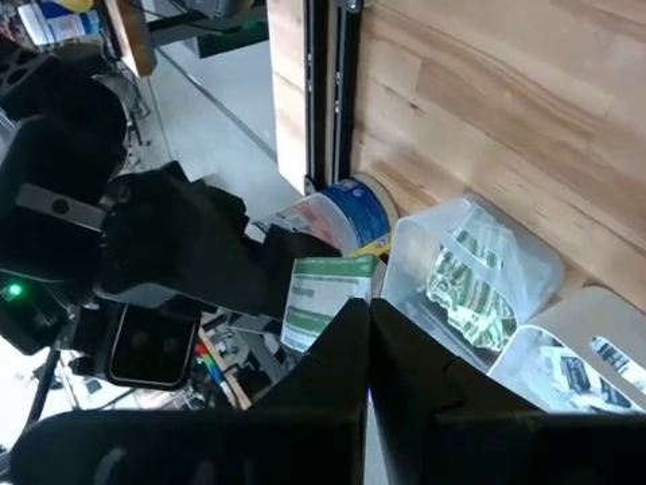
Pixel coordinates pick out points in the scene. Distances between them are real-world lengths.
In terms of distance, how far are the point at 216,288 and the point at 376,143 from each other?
36.4cm

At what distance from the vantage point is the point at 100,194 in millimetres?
200

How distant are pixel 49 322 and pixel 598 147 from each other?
38.0cm

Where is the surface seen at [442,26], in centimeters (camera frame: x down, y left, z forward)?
(-18.2, -10.1, 36.4)

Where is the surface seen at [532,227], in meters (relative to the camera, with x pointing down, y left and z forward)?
(-0.014, -0.186, 0.380)

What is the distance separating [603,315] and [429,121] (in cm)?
23.0

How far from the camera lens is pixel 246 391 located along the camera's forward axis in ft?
11.072

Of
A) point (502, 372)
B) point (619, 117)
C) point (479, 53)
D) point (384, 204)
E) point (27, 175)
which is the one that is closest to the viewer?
point (27, 175)

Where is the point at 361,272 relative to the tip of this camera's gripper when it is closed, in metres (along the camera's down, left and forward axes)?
(-0.011, 0.002, 0.019)

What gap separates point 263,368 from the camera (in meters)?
3.510

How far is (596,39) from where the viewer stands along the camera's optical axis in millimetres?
272

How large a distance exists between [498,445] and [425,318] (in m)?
0.506

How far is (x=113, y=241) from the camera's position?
0.621 feet

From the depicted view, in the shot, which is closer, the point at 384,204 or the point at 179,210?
the point at 179,210

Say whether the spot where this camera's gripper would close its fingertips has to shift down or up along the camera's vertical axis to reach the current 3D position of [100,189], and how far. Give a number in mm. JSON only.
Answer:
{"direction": "up", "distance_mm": 44}

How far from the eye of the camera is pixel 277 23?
1.775 feet

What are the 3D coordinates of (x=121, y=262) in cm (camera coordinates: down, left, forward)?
(0.8, 8.6, 18.9)

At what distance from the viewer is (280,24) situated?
534 mm

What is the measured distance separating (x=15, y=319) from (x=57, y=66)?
0.155 m

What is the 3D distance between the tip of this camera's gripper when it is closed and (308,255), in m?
0.139

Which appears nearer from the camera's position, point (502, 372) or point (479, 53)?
point (479, 53)

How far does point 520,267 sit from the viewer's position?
0.362 m

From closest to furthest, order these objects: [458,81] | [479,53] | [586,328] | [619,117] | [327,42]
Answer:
[619,117] → [586,328] → [479,53] → [458,81] → [327,42]

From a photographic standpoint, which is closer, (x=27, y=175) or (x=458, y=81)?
(x=27, y=175)

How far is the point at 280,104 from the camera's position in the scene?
2.080ft

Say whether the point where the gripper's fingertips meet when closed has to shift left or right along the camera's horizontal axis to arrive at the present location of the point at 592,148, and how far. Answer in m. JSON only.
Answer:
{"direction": "right", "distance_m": 0.180}

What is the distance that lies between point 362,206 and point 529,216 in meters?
0.196
